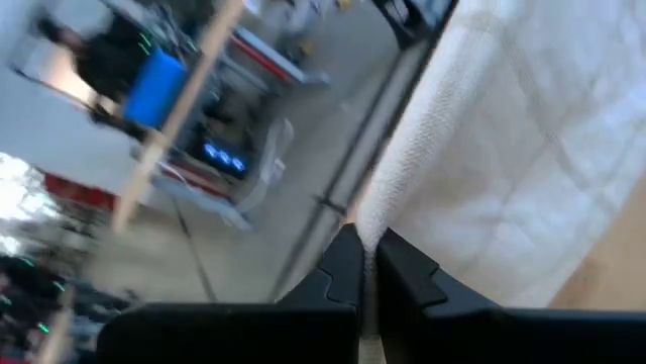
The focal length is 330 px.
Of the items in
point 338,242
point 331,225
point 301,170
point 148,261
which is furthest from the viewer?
point 148,261

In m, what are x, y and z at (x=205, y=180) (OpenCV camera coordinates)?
(-1.056, -0.040, 2.864)

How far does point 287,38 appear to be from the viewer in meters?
3.256

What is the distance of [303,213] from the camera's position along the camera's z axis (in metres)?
1.978

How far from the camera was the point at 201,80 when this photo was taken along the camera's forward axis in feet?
6.702

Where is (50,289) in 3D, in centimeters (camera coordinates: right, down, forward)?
(-240.9, 91.6, 283.2)

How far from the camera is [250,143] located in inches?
122.05

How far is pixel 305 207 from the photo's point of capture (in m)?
1.987

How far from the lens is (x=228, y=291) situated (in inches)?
88.27

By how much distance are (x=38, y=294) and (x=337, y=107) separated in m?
2.942

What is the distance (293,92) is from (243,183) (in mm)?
907

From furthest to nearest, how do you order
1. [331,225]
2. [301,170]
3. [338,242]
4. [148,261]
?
[148,261]
[301,170]
[331,225]
[338,242]

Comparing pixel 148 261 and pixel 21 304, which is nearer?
pixel 21 304

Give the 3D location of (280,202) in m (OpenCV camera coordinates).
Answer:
(-0.311, 0.120, 2.235)

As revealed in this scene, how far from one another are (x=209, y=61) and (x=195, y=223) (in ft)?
5.866

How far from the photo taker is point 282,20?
3437 mm

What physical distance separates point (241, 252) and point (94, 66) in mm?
1797

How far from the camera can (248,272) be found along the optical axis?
7.043 feet

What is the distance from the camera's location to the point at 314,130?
231.7cm

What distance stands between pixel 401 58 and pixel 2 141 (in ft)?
15.147

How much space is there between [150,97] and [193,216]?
1451 mm

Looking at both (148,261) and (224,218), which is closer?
(224,218)
